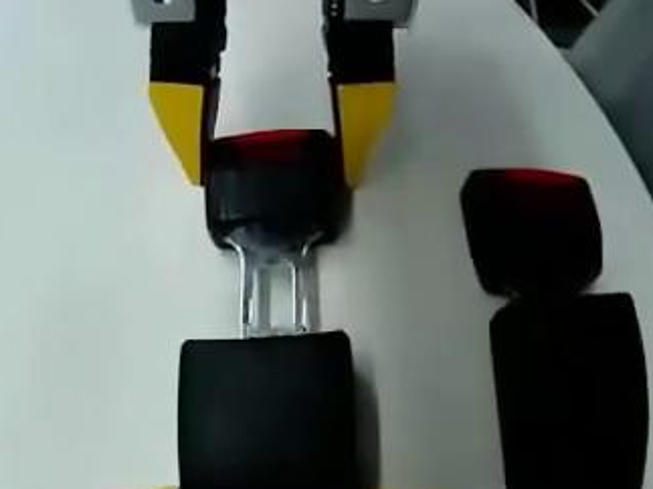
How much distance separates the camera from the spot at pixel (x=63, y=108)?
[A] 0.217 m
[B] 0.123 m
[C] 0.384 m
[A] 0.217 m

How much distance separates the camera from the spot at pixel (x=431, y=114)?
[A] 0.971 m
[B] 0.092 m
[C] 0.201 m
[D] 0.442 m
[C] 0.201 m

How much distance separates the camera from the spot at pixel (x=286, y=304)?
[A] 0.152 m
[B] 0.220 m
[C] 0.105 m
[D] 0.320 m
[A] 0.152 m

How much distance separates the camera from the spot at pixel (x=336, y=19)?
[A] 0.131 m
[B] 0.070 m
[A] 0.131 m

